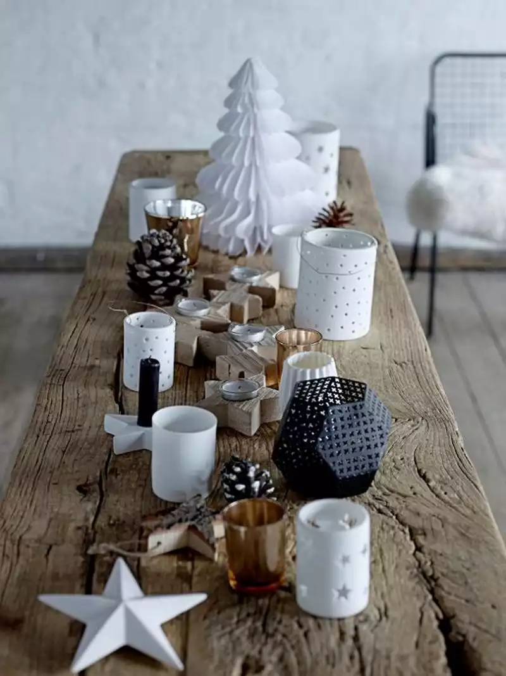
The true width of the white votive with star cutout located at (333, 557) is 5 cm.
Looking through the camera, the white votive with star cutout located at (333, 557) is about 118 cm away.
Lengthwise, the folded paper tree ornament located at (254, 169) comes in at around 24 cm.
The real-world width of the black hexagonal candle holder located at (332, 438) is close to 10 cm.
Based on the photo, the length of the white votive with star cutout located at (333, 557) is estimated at 9 cm.
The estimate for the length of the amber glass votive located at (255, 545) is 7 cm.
